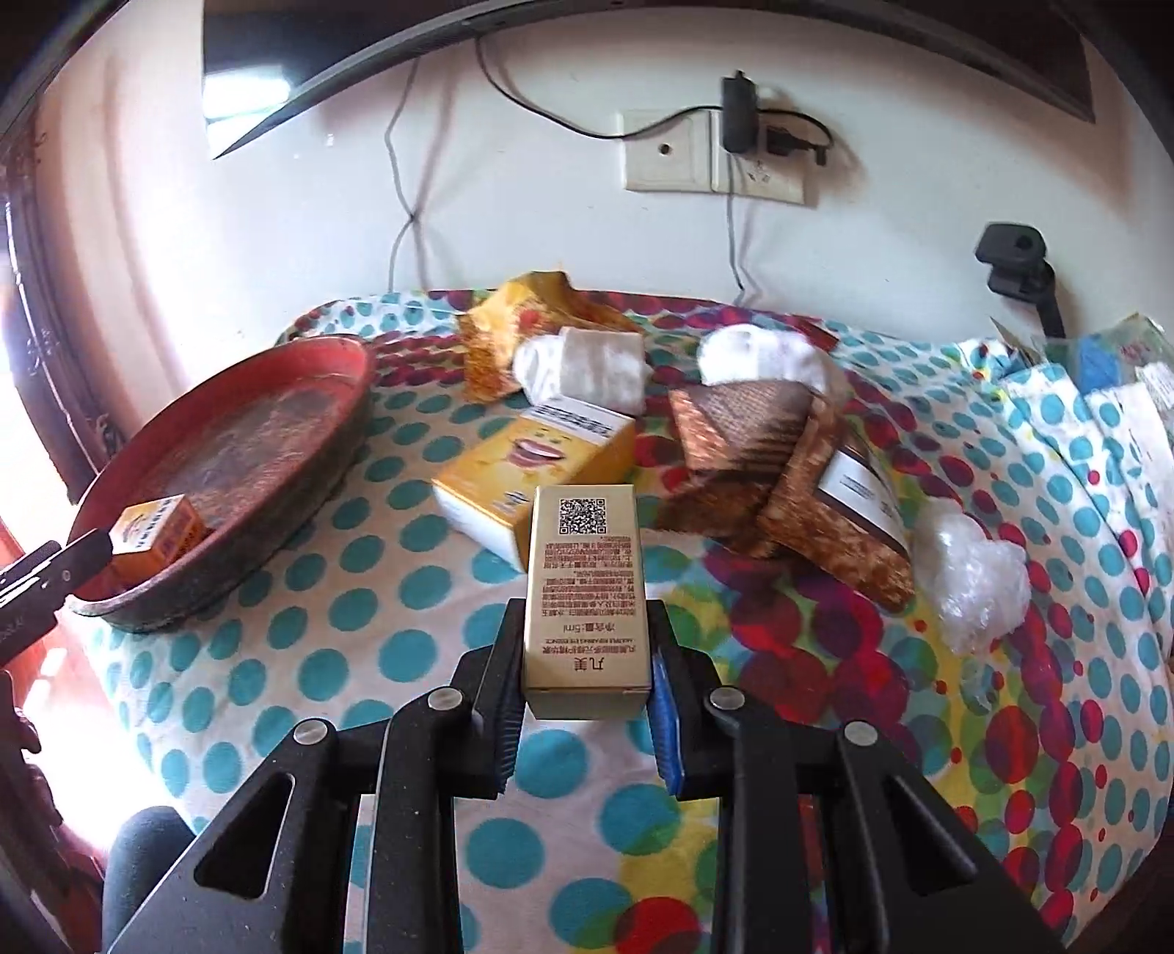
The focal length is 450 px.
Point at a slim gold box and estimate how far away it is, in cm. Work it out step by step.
Pixel: (587, 587)
Edges: (527, 601), (645, 601)
Apparent span = 645 - 527 = 118 px
Physical span: about 2.8 cm
Depth = focal length * physical span / apparent span = 450 * 2.8 / 118 = 10.7 cm
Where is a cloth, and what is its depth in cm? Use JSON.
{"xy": [412, 630], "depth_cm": 16.8}
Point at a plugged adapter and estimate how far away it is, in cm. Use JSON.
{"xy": [737, 124], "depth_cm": 24.8}
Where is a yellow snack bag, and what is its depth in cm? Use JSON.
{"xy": [513, 330], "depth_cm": 28.4}
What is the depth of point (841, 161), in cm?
27.2
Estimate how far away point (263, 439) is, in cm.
29.5
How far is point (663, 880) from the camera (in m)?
0.10
